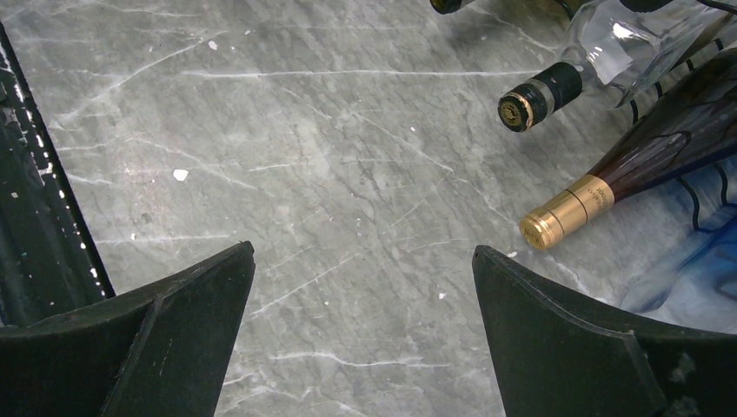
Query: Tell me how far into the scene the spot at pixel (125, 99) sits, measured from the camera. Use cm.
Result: 28.3 cm
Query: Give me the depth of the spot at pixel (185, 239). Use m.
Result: 0.274 m
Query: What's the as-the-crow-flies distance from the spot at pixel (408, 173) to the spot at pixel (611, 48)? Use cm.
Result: 16.5 cm
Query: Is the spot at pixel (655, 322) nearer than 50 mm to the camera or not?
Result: No
